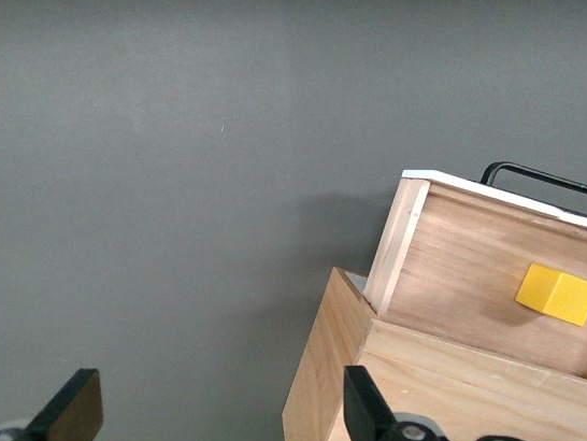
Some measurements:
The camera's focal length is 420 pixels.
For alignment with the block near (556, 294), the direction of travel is right.
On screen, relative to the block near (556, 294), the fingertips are lower.
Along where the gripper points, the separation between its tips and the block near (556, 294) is 11.0 inches.
